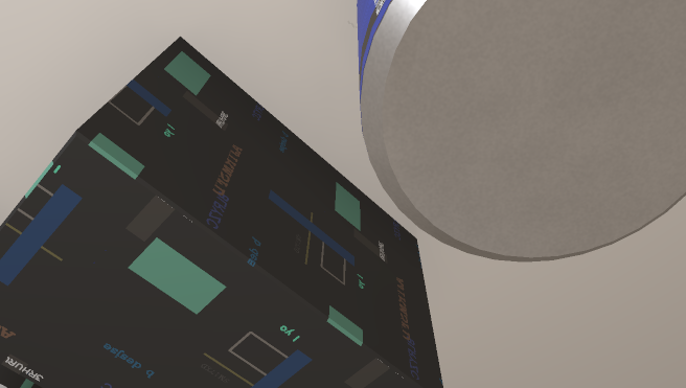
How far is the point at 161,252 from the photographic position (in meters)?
0.15

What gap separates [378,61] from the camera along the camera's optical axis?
0.349 feet

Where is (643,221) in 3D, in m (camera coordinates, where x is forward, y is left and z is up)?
(0.119, -0.062, -0.006)

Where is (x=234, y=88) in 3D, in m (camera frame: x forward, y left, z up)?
(0.216, 0.040, 0.039)

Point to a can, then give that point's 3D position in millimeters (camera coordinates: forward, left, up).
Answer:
[547, 83], at (106, -37, 20)

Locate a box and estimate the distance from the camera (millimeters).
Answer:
[202,275], 150 millimeters

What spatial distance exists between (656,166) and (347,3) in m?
0.13

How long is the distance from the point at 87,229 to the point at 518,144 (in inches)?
4.09

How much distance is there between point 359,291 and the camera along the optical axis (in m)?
0.18

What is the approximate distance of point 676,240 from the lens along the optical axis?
0.25 meters

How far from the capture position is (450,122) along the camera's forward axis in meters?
0.11

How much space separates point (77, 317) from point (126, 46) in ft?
0.34

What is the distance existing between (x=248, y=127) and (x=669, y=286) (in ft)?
0.66

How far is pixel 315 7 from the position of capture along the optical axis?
8.13 inches

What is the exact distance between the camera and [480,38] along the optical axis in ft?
0.33

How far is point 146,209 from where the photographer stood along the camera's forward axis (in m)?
0.14
